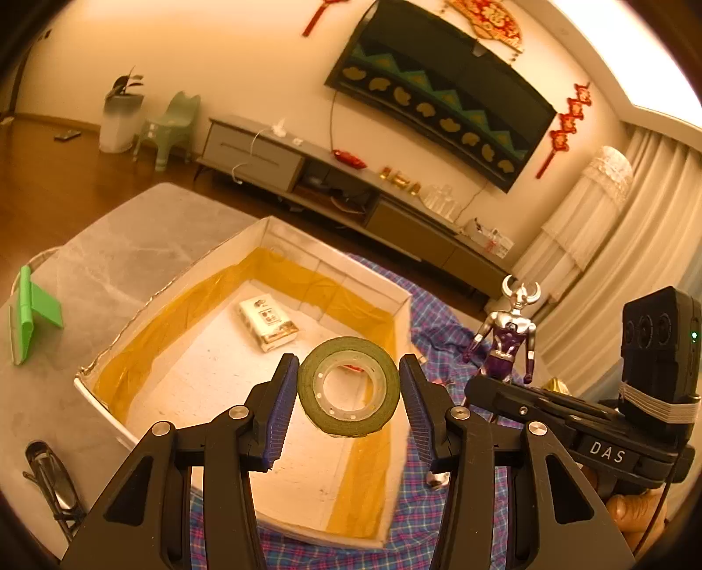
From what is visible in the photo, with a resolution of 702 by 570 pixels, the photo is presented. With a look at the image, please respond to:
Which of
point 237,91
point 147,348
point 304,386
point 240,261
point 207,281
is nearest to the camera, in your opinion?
point 304,386

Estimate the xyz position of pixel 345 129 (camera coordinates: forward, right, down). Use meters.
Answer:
(1.529, -0.012, -1.043)

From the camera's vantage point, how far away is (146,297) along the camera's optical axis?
0.962 feet

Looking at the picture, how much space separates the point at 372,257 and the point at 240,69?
1.596 metres

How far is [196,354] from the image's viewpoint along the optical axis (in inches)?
10.92

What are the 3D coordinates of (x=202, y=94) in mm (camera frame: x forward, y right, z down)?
(1319, -1008, -1381)

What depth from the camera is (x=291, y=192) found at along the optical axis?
149.0cm

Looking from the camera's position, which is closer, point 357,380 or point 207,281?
point 207,281

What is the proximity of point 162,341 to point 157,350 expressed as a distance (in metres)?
0.011

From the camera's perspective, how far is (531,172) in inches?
61.45

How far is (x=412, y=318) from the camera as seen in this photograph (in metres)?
0.517

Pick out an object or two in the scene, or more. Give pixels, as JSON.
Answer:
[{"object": "clear core", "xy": [348, 386]}]

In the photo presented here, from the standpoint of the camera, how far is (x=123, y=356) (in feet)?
0.500

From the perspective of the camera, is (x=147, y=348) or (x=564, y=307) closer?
(x=147, y=348)

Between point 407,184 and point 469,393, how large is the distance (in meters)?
1.777

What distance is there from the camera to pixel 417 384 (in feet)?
0.310

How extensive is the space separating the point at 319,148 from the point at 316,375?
170.5 cm

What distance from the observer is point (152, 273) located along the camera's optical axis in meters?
0.324
